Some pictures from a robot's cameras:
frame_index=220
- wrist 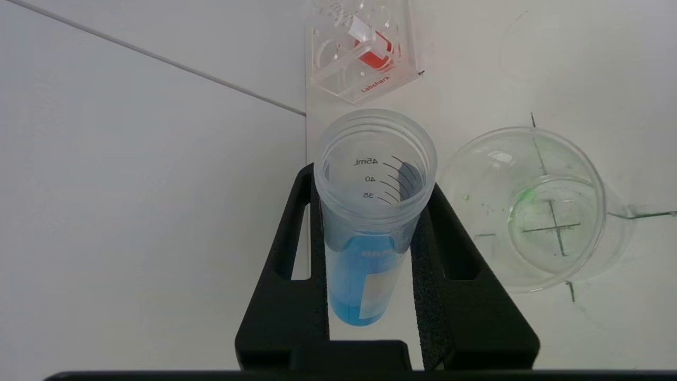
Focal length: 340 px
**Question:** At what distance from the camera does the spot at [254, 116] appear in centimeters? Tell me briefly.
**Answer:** 41.4cm.

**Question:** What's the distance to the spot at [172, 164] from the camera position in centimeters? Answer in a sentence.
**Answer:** It's roughly 33.2cm from the lens.

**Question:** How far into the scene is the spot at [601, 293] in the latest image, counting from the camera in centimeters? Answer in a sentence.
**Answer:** It's about 22.4cm away.

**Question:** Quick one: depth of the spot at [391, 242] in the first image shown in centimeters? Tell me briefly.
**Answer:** Depth: 10.2cm.

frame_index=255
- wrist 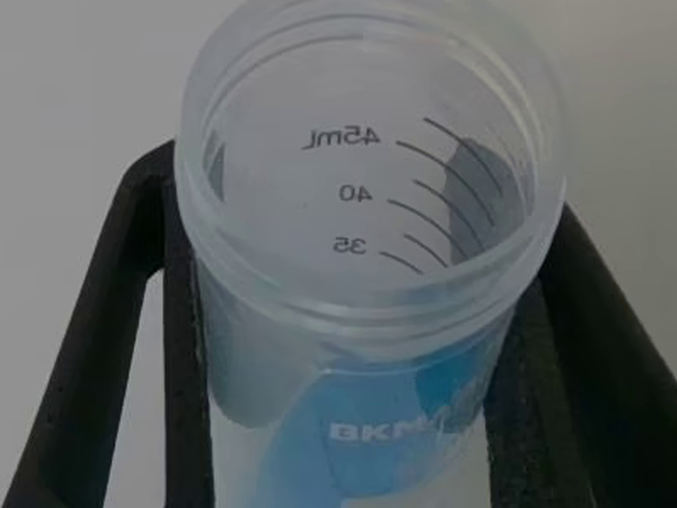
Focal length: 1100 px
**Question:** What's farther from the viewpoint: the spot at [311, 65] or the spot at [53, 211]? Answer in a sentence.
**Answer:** The spot at [53, 211] sits farther back.

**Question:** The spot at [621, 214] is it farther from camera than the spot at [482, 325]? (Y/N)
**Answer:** Y.

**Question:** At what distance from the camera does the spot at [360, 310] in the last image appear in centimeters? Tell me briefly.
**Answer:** 9.2cm or so.

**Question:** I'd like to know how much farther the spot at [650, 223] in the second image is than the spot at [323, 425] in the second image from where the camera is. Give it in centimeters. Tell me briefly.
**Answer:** Roughly 26.1cm farther from the camera.

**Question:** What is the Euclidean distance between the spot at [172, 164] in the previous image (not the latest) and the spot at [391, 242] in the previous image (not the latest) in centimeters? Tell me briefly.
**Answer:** Around 29.2cm.

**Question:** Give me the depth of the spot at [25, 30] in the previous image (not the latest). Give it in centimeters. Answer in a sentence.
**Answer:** It's roughly 27.6cm from the lens.

